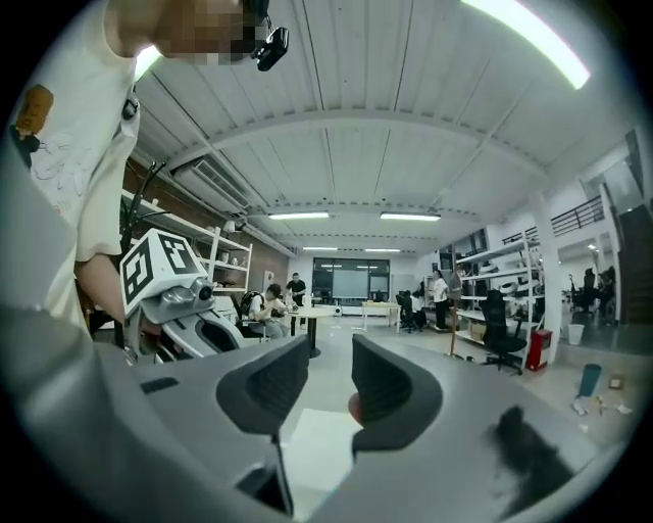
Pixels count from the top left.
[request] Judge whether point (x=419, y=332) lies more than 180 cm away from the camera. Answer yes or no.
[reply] Yes
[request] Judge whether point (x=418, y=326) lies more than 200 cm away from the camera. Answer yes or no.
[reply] Yes
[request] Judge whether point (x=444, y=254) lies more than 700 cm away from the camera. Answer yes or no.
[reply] No
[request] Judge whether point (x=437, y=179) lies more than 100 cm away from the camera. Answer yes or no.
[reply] Yes
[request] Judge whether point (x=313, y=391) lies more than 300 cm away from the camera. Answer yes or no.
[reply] No
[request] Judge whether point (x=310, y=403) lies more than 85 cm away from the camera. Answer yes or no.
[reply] Yes
